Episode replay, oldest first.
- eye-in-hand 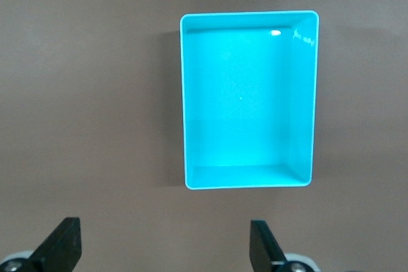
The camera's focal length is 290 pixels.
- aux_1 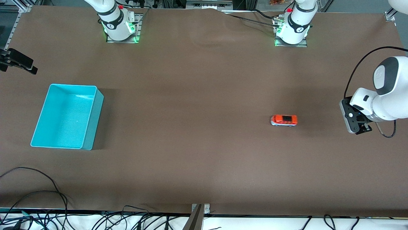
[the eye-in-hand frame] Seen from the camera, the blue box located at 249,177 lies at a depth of 22.9 inches.
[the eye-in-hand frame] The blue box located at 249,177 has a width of 10.3 inches.
